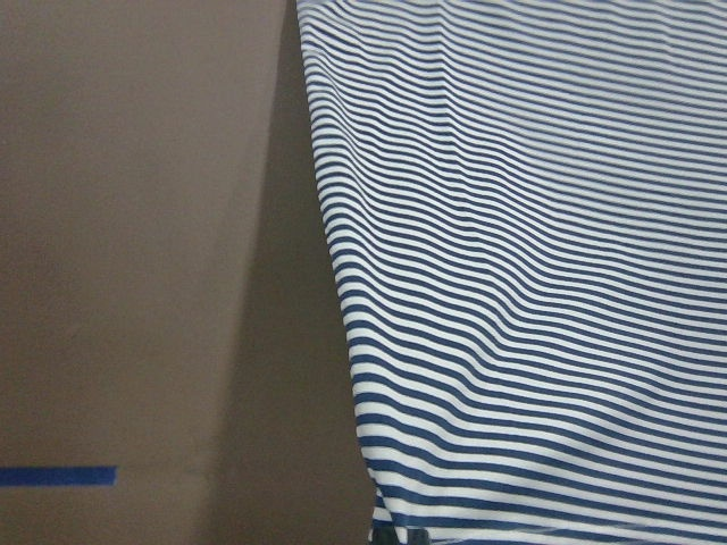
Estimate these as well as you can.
In this picture, how far from the camera is point 668,320?

294 mm.

How far does the camera sit from point 694,274?

311 mm.

Camera-wise, point 270,166 or point 659,30, which is closer?

Point 270,166.

Please estimate how far point 668,320 lies from point 694,274.

40 mm.

what depth is point 612,359 at

273 mm.

